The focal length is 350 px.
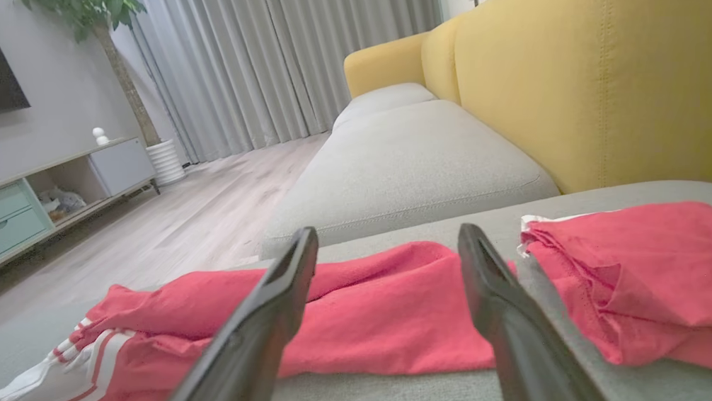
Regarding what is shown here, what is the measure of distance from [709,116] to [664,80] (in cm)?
9.2

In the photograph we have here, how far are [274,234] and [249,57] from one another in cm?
340.9

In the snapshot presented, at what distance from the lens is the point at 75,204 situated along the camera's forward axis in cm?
241.9

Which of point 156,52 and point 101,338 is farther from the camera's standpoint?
point 156,52

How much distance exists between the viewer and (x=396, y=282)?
0.255m

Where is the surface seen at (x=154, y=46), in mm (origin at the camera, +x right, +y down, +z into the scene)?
(-1996, -1531, 3605)

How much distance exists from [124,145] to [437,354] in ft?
10.141

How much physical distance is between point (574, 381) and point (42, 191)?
307.6cm

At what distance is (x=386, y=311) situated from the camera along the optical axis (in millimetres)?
243

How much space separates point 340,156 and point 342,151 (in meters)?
0.049

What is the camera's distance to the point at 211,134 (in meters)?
3.877

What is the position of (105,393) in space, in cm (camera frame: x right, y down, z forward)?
(-17.9, 13.9, 25.3)

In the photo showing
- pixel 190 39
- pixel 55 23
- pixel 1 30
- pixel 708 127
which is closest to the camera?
pixel 708 127

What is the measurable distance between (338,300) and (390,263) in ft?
0.203

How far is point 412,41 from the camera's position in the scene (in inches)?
102.85

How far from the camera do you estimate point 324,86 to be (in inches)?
142.38

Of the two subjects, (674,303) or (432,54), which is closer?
(674,303)

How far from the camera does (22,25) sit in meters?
2.501

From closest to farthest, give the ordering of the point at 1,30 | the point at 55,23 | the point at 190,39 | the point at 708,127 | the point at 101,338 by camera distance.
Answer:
the point at 101,338 < the point at 708,127 < the point at 1,30 < the point at 55,23 < the point at 190,39

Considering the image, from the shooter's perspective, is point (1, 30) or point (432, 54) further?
point (1, 30)

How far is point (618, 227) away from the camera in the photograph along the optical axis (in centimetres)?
24.6

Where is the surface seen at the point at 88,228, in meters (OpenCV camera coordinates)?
(-1.867, 0.197, 2.537)

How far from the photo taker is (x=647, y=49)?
1.395 ft
